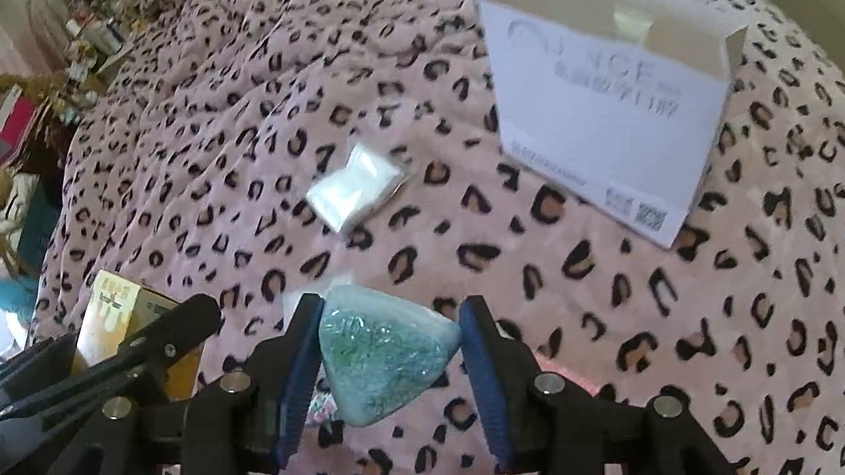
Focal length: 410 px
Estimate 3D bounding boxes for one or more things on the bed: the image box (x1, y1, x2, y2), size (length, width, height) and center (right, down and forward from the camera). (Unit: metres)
1. white plastic packet: [306, 143, 405, 234]; [0.093, 0.059, 0.032]; [-0.069, -0.050, 0.427] m

